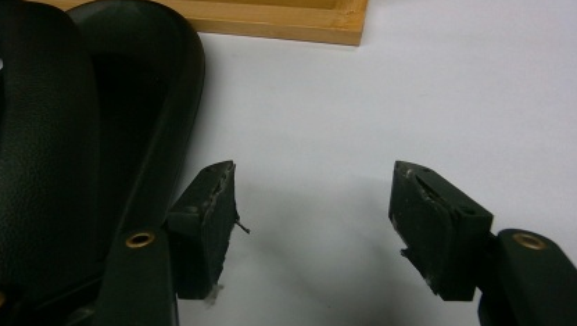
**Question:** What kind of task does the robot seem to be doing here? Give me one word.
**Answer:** Grasping

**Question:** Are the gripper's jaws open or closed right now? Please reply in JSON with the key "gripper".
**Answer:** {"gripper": "open"}

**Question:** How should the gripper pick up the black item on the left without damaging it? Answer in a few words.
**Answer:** Grip its edge gently.

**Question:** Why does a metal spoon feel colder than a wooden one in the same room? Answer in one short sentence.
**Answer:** Metal conducts heat away from your hand faster than wood does.

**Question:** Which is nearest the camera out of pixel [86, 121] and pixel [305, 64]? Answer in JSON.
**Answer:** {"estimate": "pixel [86, 121]"}

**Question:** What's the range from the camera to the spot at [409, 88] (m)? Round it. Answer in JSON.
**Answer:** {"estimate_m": 0.16}

